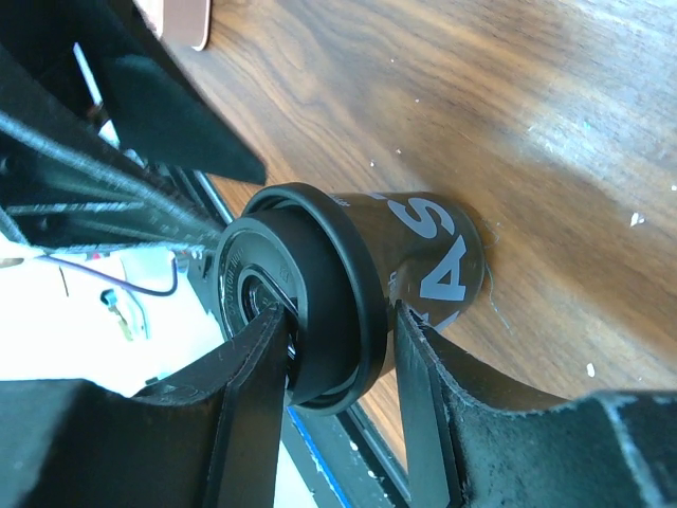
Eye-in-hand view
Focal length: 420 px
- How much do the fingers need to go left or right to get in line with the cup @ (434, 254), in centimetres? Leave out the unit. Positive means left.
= -3.5
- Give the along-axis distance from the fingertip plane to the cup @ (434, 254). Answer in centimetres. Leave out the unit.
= 2.3
